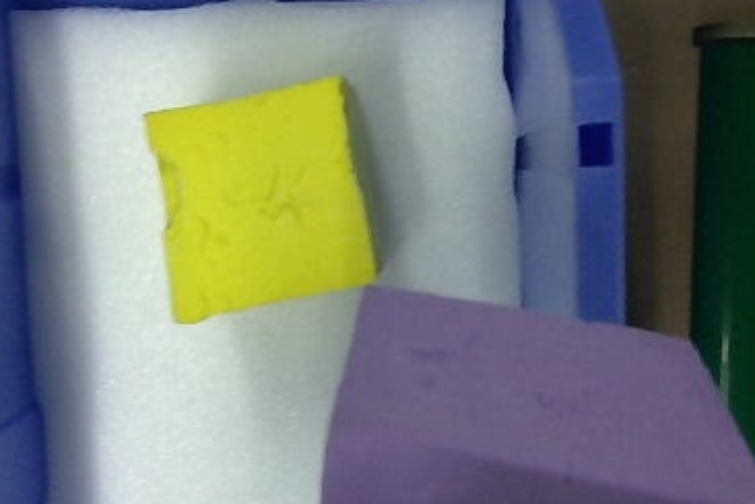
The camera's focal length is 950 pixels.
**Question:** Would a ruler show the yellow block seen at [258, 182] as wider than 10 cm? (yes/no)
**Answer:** No.

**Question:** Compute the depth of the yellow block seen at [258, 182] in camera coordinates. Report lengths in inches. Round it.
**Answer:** 11 in.

